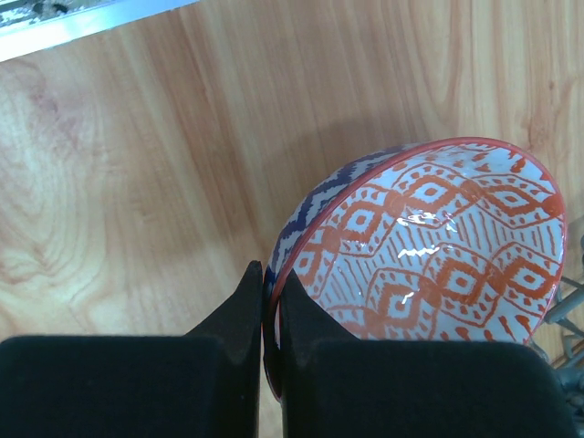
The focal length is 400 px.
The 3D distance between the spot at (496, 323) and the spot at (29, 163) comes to 20 centimeters.
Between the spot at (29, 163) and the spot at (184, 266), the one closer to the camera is the spot at (29, 163).
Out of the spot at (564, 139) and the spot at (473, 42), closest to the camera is the spot at (473, 42).
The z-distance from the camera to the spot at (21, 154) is 14 centimeters.
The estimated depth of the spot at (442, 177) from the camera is 16 centimeters.
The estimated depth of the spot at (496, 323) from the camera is 17 centimeters.
